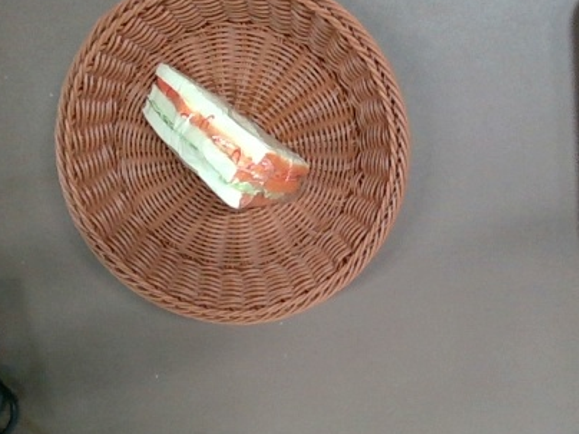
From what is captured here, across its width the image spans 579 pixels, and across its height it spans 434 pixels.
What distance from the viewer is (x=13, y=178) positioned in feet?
1.711

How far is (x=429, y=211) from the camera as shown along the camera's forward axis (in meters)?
0.528

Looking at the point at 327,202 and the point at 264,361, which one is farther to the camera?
the point at 264,361

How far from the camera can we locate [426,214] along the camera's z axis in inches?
20.82

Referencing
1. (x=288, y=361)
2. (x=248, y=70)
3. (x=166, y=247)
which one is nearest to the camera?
(x=248, y=70)

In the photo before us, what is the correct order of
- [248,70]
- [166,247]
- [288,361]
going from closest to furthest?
[248,70] → [166,247] → [288,361]

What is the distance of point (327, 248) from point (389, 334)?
0.119 m

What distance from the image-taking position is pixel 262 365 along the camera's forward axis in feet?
1.831

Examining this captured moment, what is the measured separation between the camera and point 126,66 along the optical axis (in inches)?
18.92

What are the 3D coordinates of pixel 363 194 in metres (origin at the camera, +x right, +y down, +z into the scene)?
(0.065, -0.020, 0.496)

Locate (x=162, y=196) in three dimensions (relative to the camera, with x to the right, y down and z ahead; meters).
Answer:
(-0.116, -0.018, 0.510)

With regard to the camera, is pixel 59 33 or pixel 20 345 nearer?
pixel 59 33

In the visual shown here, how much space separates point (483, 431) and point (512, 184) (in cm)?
26.2

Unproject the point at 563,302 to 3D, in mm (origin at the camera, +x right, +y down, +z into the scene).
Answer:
(272, 85, 546)

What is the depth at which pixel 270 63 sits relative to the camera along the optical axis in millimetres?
486

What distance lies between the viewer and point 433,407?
567 millimetres

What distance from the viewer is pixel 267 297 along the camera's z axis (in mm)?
501

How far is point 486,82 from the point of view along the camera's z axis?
19.94 inches

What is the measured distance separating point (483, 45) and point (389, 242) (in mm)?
195

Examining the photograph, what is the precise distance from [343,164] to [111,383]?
324 mm

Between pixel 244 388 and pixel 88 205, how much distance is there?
24.1 cm

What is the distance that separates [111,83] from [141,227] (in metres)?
0.129

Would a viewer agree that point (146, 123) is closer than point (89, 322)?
Yes
